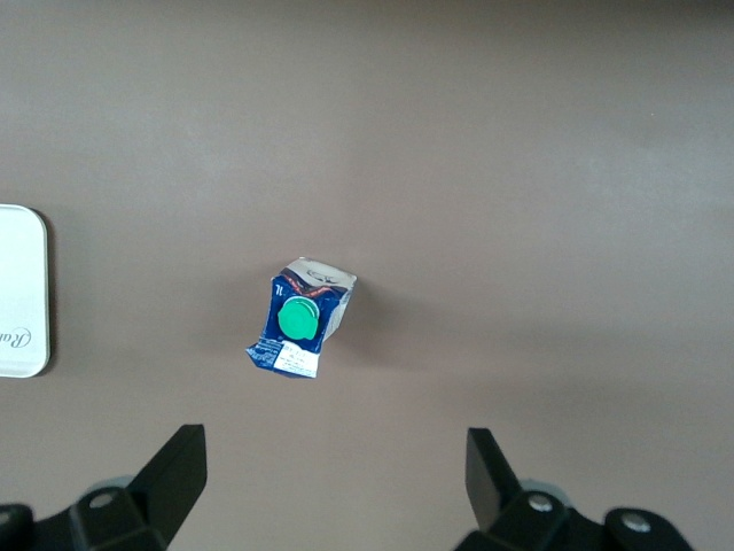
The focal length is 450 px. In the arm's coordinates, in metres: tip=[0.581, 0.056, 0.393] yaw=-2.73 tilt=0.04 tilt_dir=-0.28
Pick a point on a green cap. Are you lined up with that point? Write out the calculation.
Green cap: at (299, 312)
Going straight down, the gripper lands at: (368, 297)
Error right in the image ~ -0.050 m
Error up in the image ~ 0.014 m (as if seen from straight overhead; perspective puts the point's pixel below the landing spot)
Image right, in the arm's axes = (cos(yaw), sin(yaw)) = (cos(-2.73), sin(-2.73)) = (-0.916, -0.400)
Image up, in the arm's axes = (-sin(yaw), cos(yaw)) = (0.400, -0.916)
Move = error right * image right + error up * image up = -0.050 * (-0.916, -0.400) + 0.014 * (0.400, -0.916) = (0.051, 0.007) m
New position = tip + move = (0.581, 0.056) + (0.051, 0.007) = (0.632, 0.063) m
Length of the move = sqrt(0.051**2 + 0.007**2) = 0.051 m
Lined up (within 0.02 m)? 0.051 >= 0.02, so no
